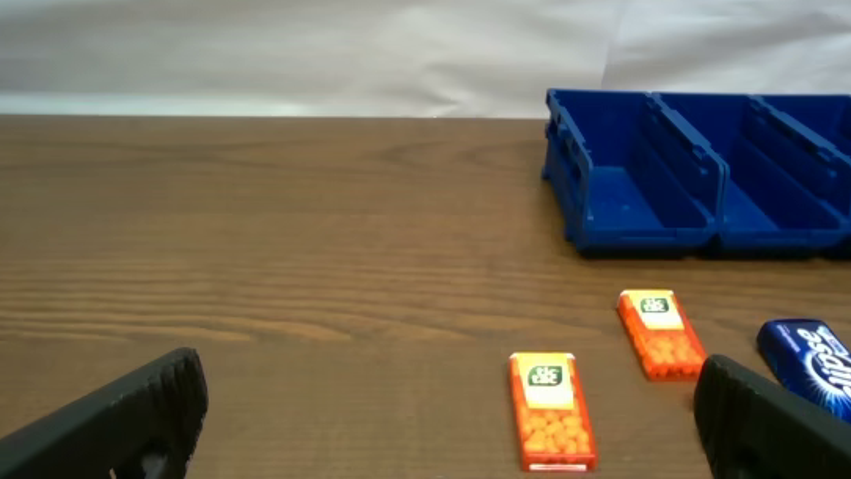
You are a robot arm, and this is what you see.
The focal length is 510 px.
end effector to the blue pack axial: 5.9 inches
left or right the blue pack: right
